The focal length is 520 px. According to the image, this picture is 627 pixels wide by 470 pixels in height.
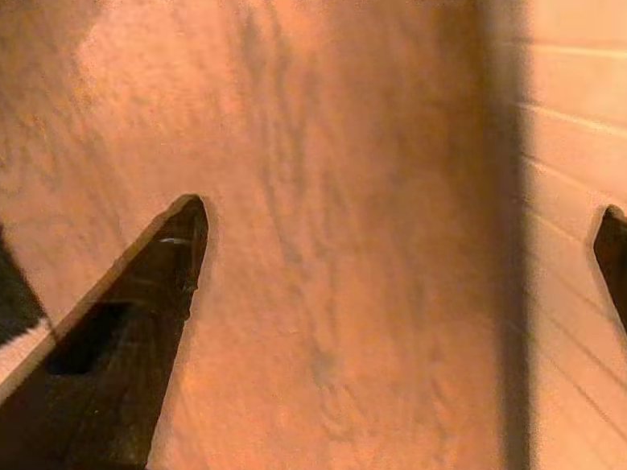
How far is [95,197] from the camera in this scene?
1.380 ft

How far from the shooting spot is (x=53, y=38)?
0.378m

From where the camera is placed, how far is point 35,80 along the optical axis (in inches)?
15.30

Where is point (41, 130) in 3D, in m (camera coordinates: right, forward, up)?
(-0.199, 0.401, 0.076)

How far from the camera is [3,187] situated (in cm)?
41.2

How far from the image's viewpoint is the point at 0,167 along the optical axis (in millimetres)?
407

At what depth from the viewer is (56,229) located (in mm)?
429

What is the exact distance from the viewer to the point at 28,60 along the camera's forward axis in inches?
15.09

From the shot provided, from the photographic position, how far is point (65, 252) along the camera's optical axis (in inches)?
17.17

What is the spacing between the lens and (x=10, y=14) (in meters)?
0.372
